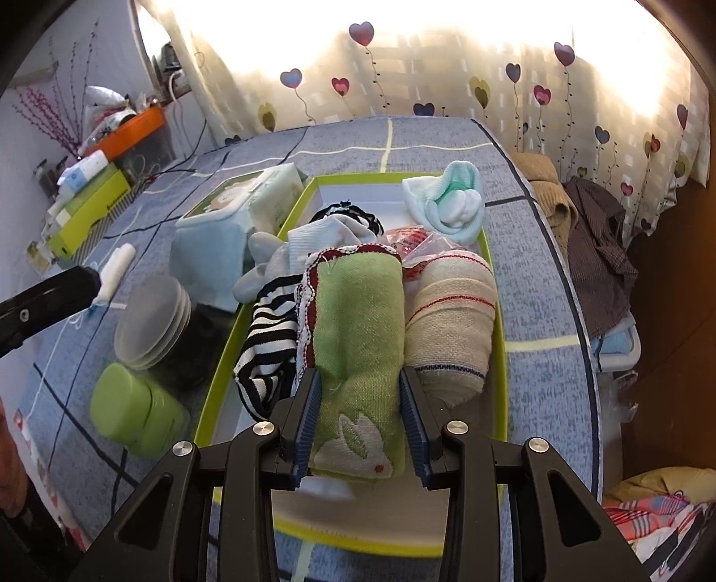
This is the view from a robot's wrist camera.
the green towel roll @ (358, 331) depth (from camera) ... 4.8 inches
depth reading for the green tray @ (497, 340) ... 5.1 inches
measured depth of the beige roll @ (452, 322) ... 4.8 inches
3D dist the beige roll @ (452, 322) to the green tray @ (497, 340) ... 1.3 inches
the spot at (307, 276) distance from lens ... 5.4 inches
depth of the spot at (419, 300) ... 5.4 inches
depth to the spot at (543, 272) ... 6.9 inches
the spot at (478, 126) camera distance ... 14.7 inches
